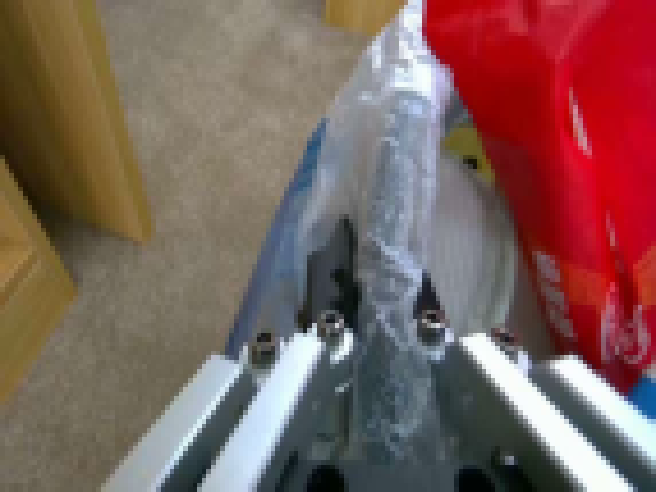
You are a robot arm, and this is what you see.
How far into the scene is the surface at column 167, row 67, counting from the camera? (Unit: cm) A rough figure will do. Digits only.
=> 71
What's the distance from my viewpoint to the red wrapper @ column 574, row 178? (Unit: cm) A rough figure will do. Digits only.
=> 11
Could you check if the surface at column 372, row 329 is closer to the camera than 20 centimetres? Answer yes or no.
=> Yes.
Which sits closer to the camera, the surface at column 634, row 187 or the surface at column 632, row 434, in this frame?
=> surface at column 632, row 434
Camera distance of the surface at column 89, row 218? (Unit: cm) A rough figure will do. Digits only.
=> 49
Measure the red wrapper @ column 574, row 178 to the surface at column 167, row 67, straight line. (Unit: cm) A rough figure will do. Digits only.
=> 78
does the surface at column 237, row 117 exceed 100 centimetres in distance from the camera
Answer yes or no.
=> No.
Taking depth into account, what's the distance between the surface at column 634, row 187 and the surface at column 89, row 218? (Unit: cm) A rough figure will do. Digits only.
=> 59
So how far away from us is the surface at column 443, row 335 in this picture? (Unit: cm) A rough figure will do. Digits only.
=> 9
